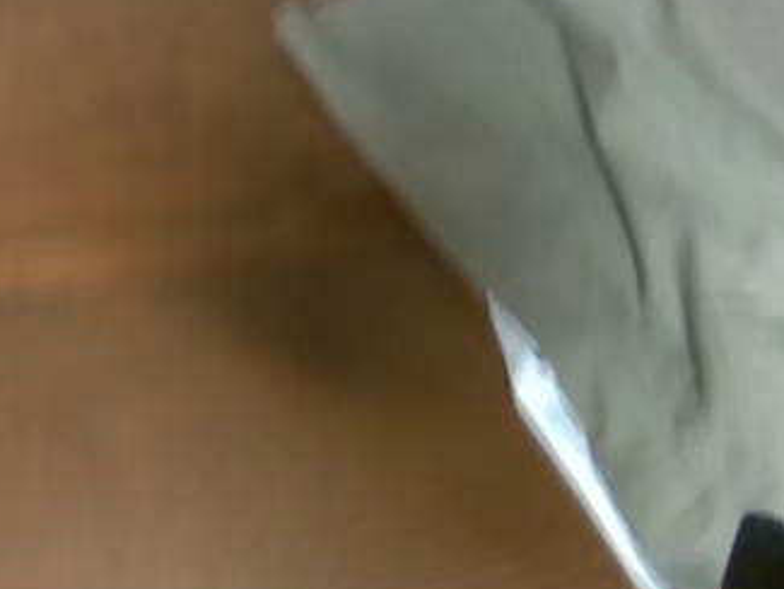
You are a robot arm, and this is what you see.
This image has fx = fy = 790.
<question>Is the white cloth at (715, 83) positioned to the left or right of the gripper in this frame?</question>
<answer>Right</answer>
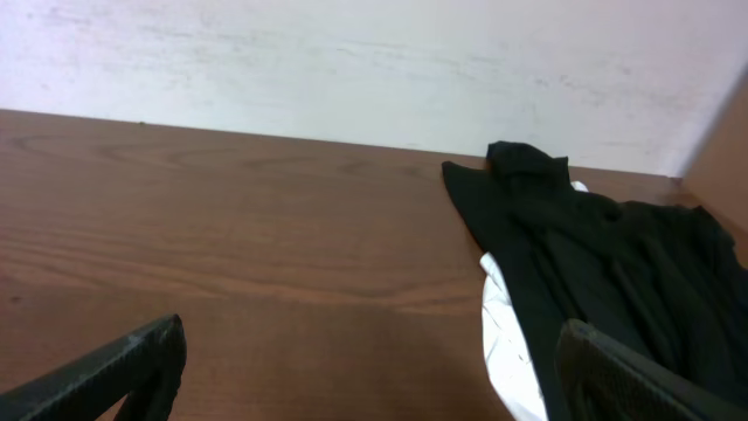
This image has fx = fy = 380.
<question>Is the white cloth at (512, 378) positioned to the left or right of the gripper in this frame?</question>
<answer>Right</answer>
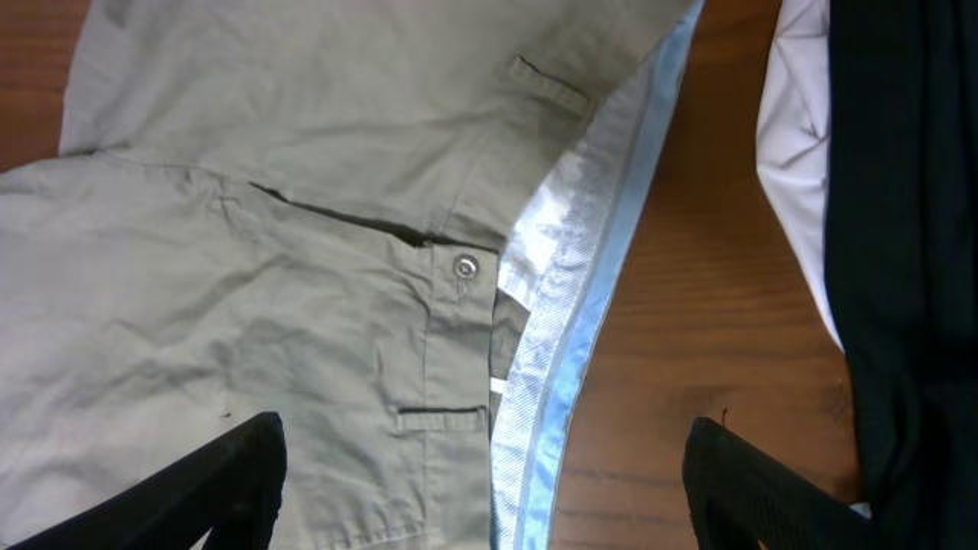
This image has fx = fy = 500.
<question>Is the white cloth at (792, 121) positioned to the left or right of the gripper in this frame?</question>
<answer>Right</answer>
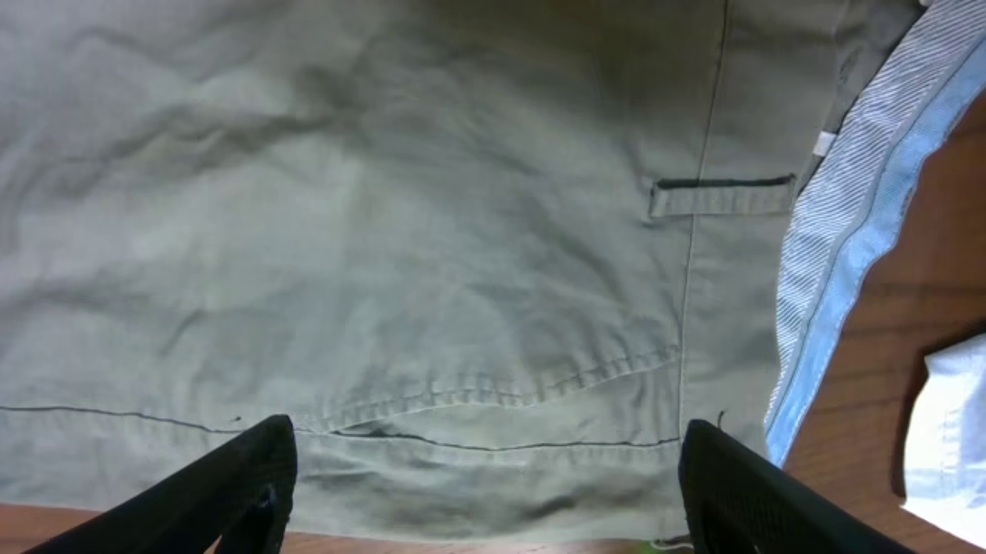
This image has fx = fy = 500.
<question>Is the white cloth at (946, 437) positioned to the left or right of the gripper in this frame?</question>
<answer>Right</answer>
